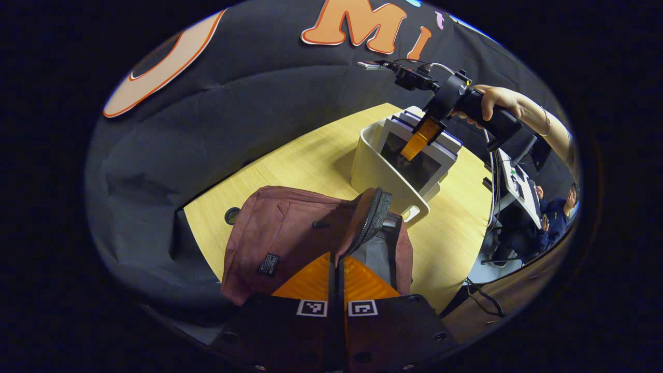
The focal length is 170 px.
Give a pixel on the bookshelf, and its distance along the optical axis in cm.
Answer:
(373,171), 37.7 cm

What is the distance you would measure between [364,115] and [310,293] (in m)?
0.83

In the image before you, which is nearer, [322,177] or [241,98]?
[241,98]

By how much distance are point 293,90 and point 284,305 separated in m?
0.45

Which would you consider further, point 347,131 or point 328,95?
point 347,131

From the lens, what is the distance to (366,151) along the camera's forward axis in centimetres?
34.6

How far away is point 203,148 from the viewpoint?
0.28 meters

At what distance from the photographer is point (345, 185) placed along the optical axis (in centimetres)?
49.0

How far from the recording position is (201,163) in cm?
30.9

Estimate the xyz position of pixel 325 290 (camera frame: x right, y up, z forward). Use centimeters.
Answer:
(-0.2, -6.8, 8.3)

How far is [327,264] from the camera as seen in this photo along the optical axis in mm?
118

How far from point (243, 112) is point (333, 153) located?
33.9cm

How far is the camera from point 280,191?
1.090ft

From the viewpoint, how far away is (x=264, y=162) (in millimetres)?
504

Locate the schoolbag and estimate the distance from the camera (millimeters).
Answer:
(290, 233), 307 millimeters

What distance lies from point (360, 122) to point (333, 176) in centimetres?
37.7

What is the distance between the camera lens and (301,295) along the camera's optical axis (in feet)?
0.25

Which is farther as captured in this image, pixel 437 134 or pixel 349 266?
pixel 437 134

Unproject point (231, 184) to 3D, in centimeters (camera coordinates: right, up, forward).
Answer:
(-30.0, 2.4, 45.0)
